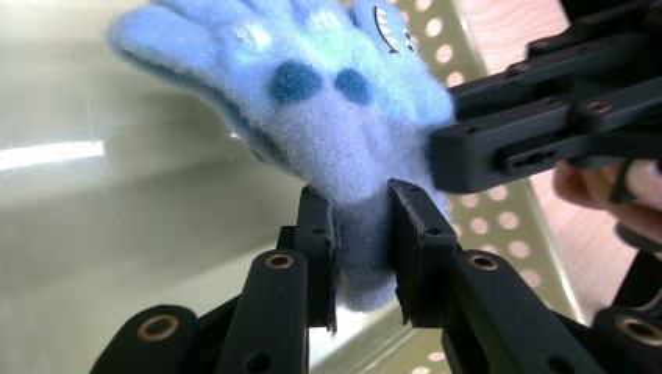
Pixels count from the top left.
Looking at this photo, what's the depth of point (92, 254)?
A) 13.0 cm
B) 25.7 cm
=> A) 13.0 cm
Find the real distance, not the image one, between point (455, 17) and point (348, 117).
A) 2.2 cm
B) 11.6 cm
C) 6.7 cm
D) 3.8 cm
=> B) 11.6 cm
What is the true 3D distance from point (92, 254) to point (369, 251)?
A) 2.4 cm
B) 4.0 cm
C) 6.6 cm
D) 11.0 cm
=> D) 11.0 cm
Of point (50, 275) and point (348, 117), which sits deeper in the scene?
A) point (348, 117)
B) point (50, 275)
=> B) point (50, 275)
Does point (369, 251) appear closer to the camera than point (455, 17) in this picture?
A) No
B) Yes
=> B) Yes
